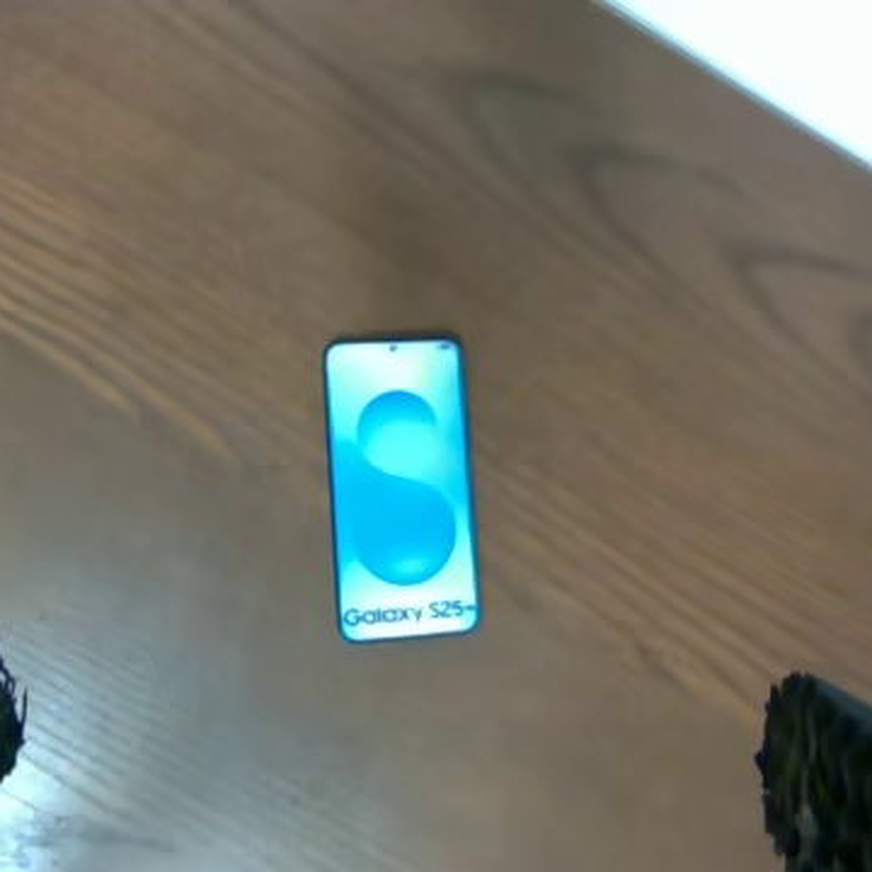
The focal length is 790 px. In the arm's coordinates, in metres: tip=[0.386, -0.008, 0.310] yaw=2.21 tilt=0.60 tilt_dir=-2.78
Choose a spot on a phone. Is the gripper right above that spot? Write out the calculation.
Phone: at (400, 483)
Going straight down, the gripper lands at: (268, 570)
Offset right in the picture: about 0.068 m
Offset up in the picture: about 0.046 m
Picture right, in the arm's axes = (cos(yaw), sin(yaw)) = (cos(2.21), sin(2.21)) = (-0.597, 0.803)
Picture up, in the arm's axes = (-sin(yaw), cos(yaw)) = (-0.803, -0.597)
Move = offset right * picture right + offset up * picture up = 0.068 * (-0.597, 0.803) + 0.046 * (-0.803, -0.597) = (-0.078, 0.027) m
Goal = tip + move = (0.386, -0.008) + (-0.078, 0.027) = (0.308, 0.019) m
Distance to move = sqrt((-0.078)^2 + 0.027^2) = 0.083 m
Lined up (within 0.02 m)? 0.083 >= 0.02, so no
